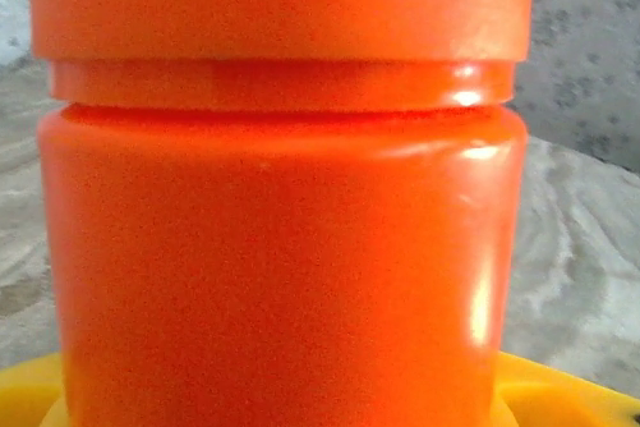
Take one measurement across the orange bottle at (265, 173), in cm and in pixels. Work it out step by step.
True span ≈ 4.9 cm
Endpoints: (44, 173), (519, 173)
Span in pixels = 519 − 44 = 475 px
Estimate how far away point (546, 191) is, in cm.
52.0
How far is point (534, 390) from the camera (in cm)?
6.9
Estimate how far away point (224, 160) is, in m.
0.04
